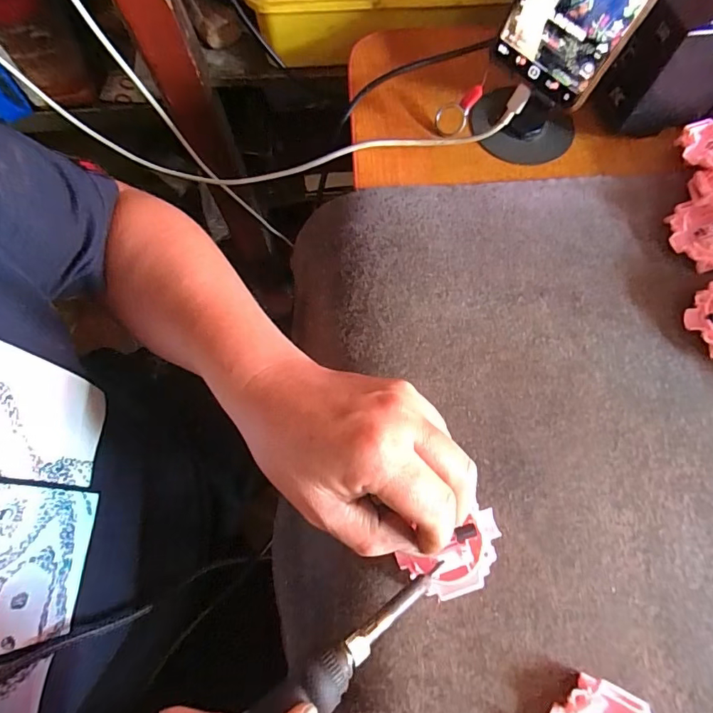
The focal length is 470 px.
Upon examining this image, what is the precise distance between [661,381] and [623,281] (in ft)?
0.240

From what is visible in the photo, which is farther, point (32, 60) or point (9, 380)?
point (32, 60)

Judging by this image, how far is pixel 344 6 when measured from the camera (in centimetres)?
40.9

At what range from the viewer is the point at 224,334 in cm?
26.9

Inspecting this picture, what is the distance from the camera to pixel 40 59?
536 mm

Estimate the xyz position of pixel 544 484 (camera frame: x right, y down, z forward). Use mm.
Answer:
(111, 74, 271)

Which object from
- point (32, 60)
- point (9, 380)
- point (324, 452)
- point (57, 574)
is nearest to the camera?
point (324, 452)

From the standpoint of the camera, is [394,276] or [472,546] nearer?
[472,546]

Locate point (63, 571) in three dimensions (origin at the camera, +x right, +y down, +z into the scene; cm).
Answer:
(-17.1, 12.5, 29.3)

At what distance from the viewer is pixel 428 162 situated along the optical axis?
357mm

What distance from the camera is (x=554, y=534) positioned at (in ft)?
0.861

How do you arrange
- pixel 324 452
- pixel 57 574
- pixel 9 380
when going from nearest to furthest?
pixel 324 452, pixel 9 380, pixel 57 574

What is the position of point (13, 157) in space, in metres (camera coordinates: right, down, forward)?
(-0.189, -0.111, 0.264)

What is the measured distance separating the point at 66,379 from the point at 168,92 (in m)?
0.326

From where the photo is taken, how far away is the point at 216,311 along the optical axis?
28.2cm

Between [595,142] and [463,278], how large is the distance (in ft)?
0.575

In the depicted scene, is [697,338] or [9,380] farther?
[697,338]

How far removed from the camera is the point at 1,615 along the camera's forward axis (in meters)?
0.250

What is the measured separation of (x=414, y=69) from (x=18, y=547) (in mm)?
414

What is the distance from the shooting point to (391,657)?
24.7 cm

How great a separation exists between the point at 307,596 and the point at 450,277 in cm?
21.7

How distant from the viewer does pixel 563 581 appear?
0.838ft

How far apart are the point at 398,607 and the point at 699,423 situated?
0.214 m
